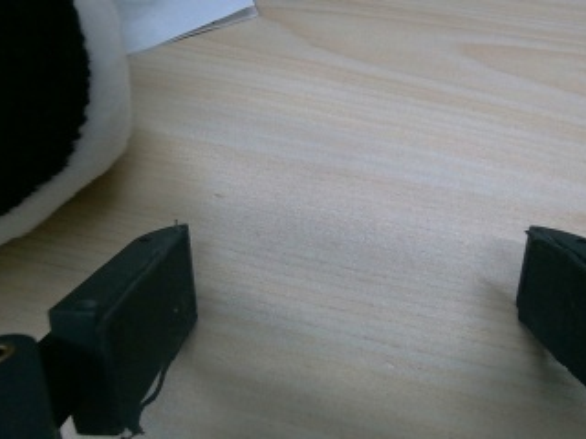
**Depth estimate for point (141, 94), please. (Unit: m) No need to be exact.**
0.14

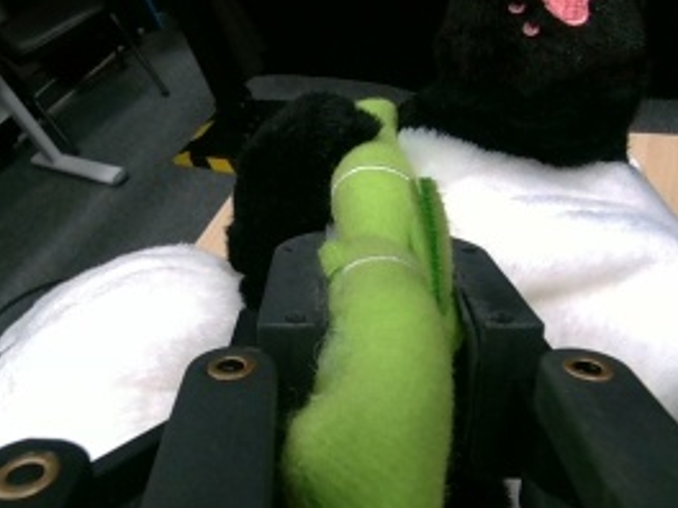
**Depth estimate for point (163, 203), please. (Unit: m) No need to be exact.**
1.77

